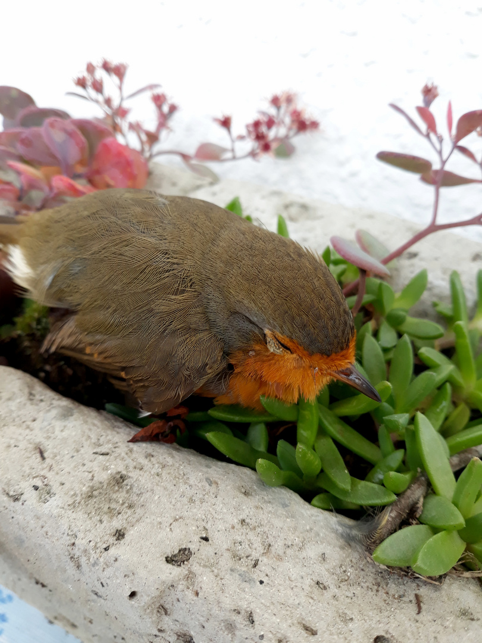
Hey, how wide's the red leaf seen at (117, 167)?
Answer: 18 millimetres.
